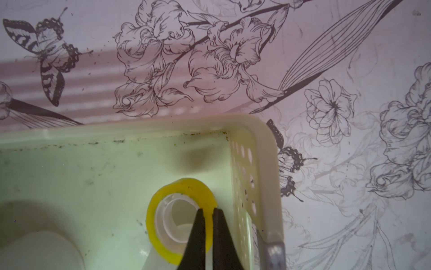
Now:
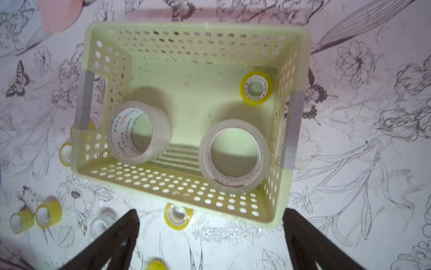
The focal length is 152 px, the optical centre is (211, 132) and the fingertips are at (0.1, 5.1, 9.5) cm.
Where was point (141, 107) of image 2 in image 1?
out of view
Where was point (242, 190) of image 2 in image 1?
out of view
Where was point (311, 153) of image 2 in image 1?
[299, 242]
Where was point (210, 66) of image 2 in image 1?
[123, 146]
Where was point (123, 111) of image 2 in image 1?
out of view
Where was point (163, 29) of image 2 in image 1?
out of view
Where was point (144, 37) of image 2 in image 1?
out of view
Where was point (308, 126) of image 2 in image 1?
[288, 207]
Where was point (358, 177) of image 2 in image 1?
[360, 258]
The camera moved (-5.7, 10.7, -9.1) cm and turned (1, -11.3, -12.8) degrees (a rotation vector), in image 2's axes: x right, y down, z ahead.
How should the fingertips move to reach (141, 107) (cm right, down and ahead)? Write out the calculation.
In image 1: out of view, so can't triangulate
Depth ≈ 23.8 cm
Right of the camera ≈ -10.9 cm
Down from the camera ≈ -3.7 cm
From the fingertips = (right, down, depth) − fingertips = (-10.9, -3.7, 23.8) − (0.1, 5.1, 9.5) = (-11.0, -8.8, 14.3) cm
Is that point where the fingertips would close? no
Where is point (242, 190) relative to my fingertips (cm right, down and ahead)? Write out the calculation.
In image 1: out of view, so can't triangulate
Depth ≈ 20.7 cm
Right of the camera ≈ 4.2 cm
Down from the camera ≈ 7.4 cm
From the fingertips = (right, down, depth) − fingertips = (4.2, 7.4, 20.7) − (0.1, 5.1, 9.5) = (4.1, 2.3, 11.2) cm
Is that point where the fingertips would close? no
